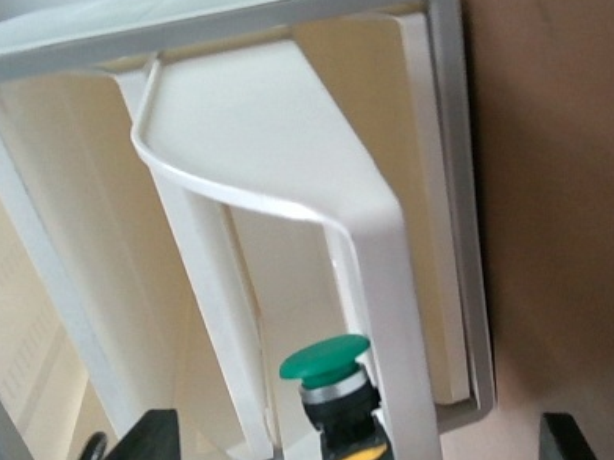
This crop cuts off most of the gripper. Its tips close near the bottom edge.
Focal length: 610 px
How far sideways must you move the gripper to be aligned with the green-capped button at (338,374)? 13mm left
How far does the TCP still need to travel forward to reach the level of the green-capped button at (338,374)? about 78mm
